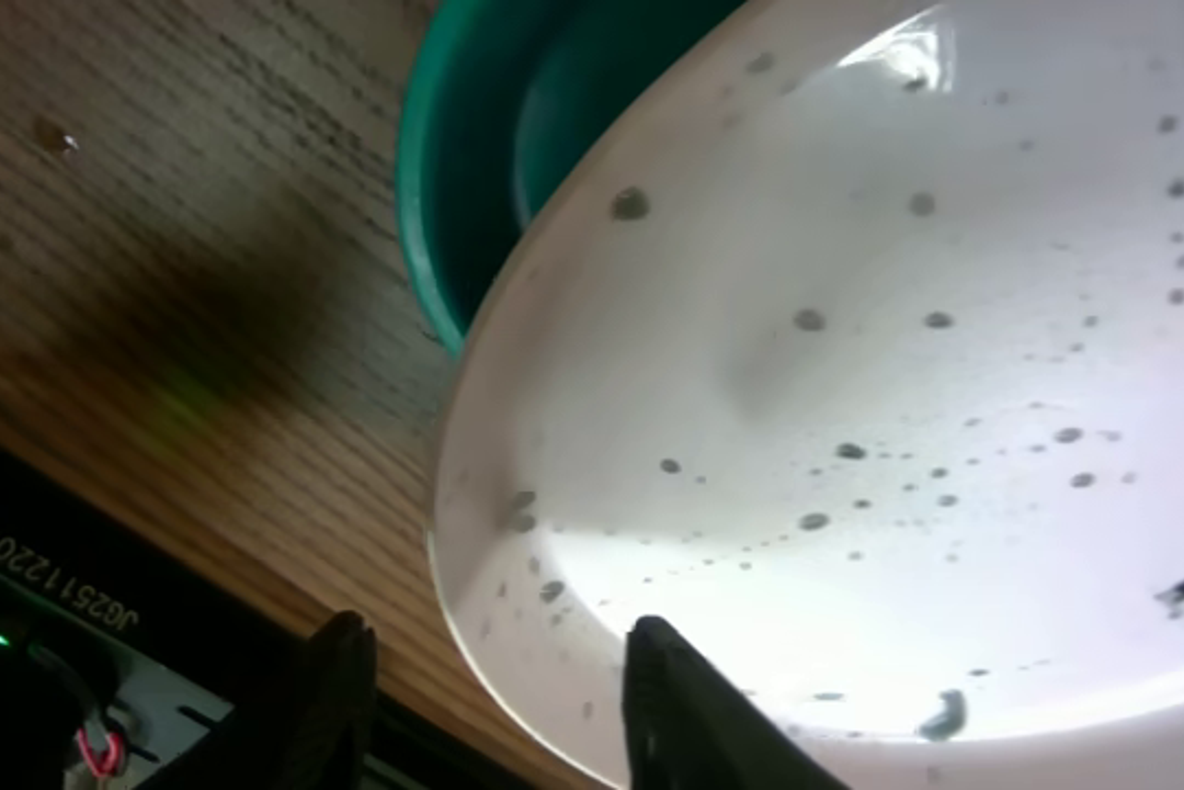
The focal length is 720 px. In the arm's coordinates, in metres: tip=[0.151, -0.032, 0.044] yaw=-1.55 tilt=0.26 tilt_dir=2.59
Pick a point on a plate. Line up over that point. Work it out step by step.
Plate: at (818, 431)
Spot straight below the gripper: (518, 497)
Error right in the image ~ 0.045 m
Error up in the image ~ 0.015 m
Image right, in the arm's axes = (cos(yaw), sin(yaw)) = (cos(-1.55), sin(-1.55)) = (0.021, -1.000)
Image up, in the arm's axes = (-sin(yaw), cos(yaw)) = (1.000, 0.021)
Move = error right * image right + error up * image up = 0.045 * (0.021, -1.000) + 0.015 * (1.000, 0.021) = (0.016, -0.045) m
New position = tip + move = (0.151, -0.032) + (0.016, -0.045) = (0.167, -0.077) m
Distance to move = sqrt(0.016**2 + (-0.045)**2) = 0.048 m
Already lined up (within 0.02 m)? 0.048 >= 0.02, so no
